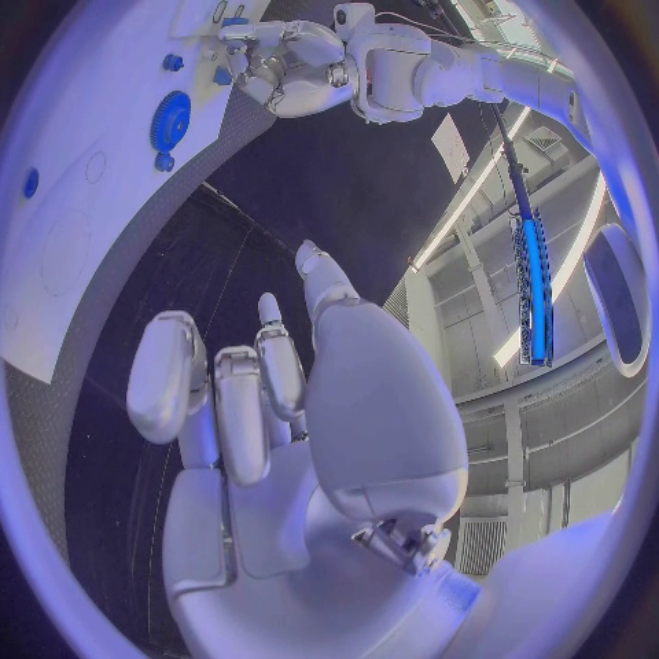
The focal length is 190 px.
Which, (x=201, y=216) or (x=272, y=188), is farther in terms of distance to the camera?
(x=272, y=188)

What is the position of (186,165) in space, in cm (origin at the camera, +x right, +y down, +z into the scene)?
(-21.8, -20.7, 20.1)

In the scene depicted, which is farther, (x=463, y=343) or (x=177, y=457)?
(x=463, y=343)

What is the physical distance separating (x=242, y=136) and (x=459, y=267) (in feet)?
10.631

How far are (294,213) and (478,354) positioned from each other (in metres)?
2.801

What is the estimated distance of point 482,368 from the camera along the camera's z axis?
79.59 inches

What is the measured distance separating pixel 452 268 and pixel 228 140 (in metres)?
3.284

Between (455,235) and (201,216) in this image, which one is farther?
(455,235)

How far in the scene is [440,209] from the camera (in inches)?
38.10

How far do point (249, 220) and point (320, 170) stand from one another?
401 millimetres

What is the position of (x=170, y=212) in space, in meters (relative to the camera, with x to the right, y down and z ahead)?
(-0.264, -0.162, 0.231)

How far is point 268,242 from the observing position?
0.881 metres

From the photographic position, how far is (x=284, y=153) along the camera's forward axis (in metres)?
0.713

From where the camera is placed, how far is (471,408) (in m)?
1.452

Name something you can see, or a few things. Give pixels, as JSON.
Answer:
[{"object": "gear", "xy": [169, 120]}]

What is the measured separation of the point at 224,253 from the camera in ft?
2.398

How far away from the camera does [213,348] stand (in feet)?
2.218

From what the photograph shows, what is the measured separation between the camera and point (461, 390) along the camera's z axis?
7.152 feet
